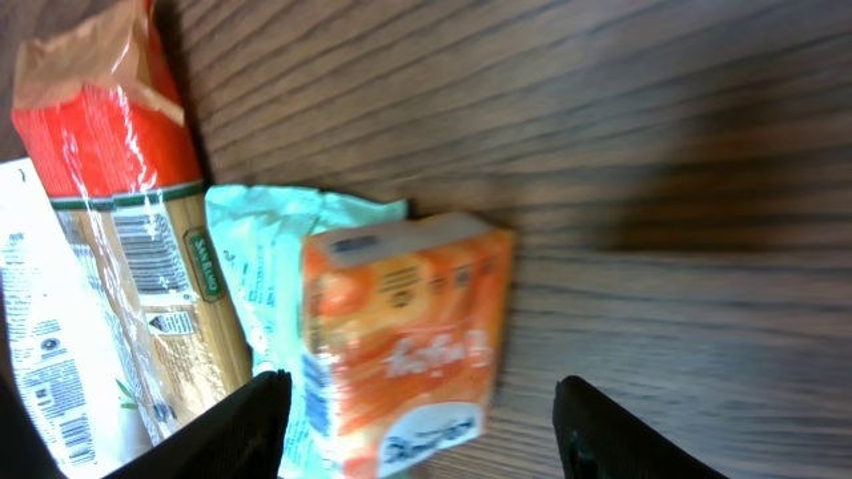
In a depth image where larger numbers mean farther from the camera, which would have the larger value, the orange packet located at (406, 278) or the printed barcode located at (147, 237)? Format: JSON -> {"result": "the printed barcode"}
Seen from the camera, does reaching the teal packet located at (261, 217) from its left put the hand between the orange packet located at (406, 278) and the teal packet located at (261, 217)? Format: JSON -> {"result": "no"}
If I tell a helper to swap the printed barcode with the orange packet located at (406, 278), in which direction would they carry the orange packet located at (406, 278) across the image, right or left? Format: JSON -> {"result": "left"}
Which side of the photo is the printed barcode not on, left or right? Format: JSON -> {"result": "right"}
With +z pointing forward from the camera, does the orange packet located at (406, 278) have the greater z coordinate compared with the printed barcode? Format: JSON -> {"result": "no"}
